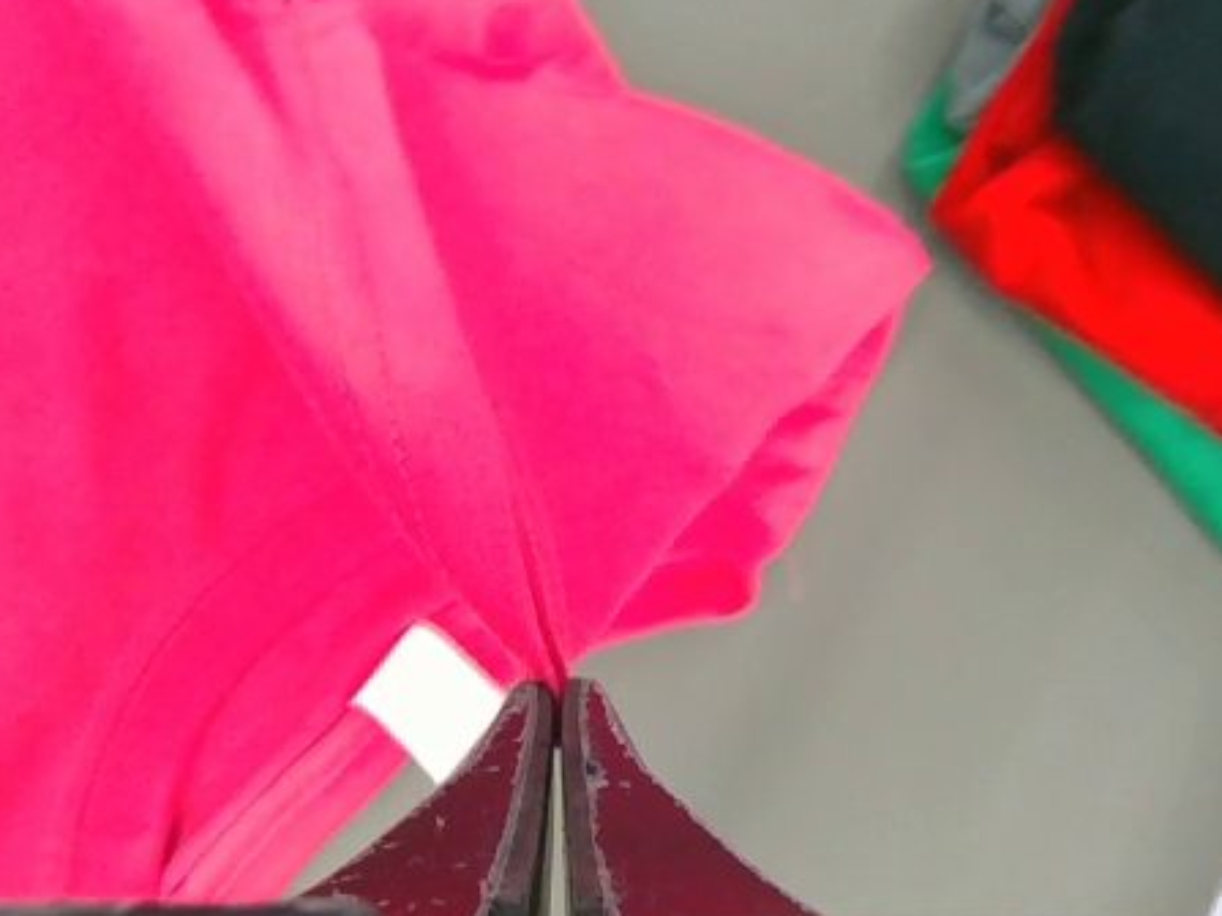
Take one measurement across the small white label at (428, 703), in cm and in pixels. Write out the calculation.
Actual size ≈ 2.6 cm
Edge pixels: (396, 738), (469, 660)
Size in the image = √((469 - 396)² + (738 - 660)²) = 107 px
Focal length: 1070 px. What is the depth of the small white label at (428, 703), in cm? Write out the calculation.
Depth = focal length · actual size / size in the image = 1070 · 2.6 / 107 = 26.0 cm
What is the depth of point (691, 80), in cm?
28.5
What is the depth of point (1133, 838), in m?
0.360
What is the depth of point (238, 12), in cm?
21.6
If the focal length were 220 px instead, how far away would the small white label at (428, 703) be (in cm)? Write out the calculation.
Depth = focal length · actual size / size in the image = 220 · 2.6 / 107 = 5.3 cm
